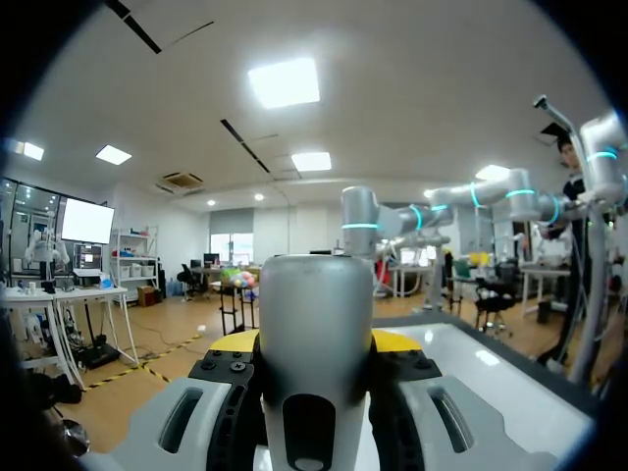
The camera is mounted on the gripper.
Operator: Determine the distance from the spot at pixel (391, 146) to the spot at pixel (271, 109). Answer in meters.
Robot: 1.808 meters.
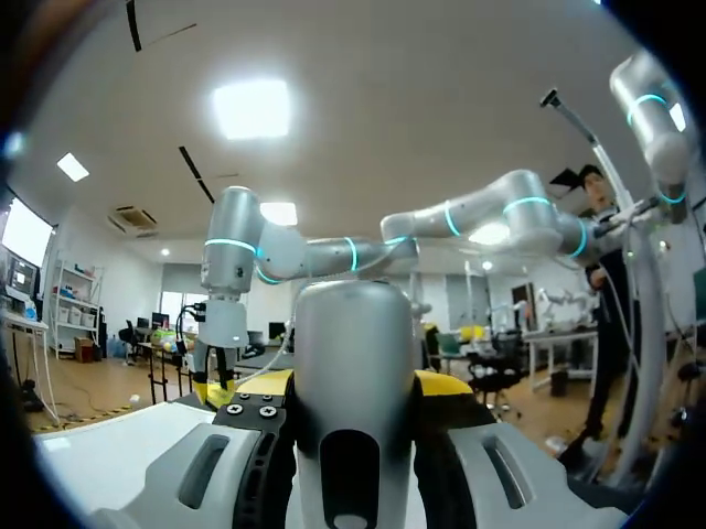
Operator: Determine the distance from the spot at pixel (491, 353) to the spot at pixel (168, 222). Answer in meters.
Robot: 4.802 meters.
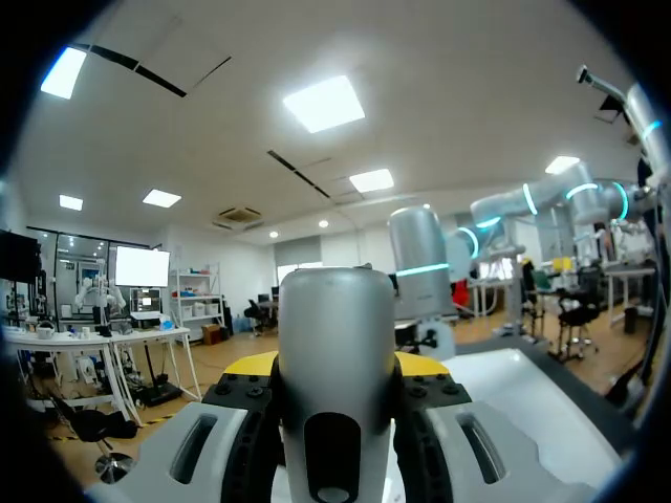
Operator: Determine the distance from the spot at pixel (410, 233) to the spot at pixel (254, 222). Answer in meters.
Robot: 4.789 meters.
